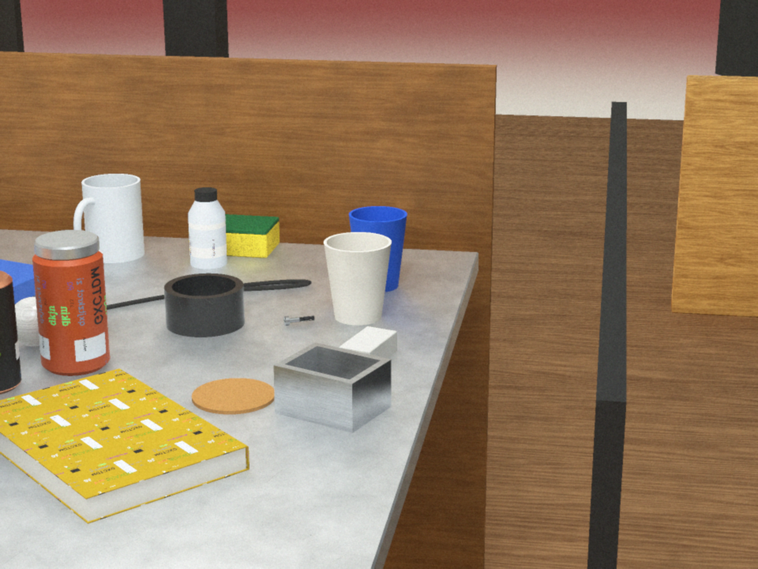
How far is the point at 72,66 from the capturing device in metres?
2.061

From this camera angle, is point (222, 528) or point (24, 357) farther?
point (24, 357)

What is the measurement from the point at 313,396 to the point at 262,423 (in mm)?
60

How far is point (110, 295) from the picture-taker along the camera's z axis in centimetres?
178.3

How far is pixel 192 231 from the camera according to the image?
187.7 centimetres

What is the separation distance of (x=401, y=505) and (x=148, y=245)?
2.683 ft

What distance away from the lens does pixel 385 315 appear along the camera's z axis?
1712 millimetres

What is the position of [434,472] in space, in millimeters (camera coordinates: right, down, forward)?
(86, 292, 2174)

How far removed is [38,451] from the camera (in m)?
1.296

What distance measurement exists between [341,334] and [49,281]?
35.0 centimetres

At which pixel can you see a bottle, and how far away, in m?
(207, 230), 1.869 m

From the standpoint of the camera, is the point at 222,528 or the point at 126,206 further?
the point at 126,206

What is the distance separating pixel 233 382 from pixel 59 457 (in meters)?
0.265

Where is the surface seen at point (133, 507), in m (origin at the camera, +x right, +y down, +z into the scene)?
(-0.217, 0.197, 1.242)

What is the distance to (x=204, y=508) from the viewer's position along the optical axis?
1242 mm

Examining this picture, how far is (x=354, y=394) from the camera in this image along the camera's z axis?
4.532 feet

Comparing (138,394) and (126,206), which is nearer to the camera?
(138,394)

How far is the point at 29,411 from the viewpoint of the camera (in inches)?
54.43
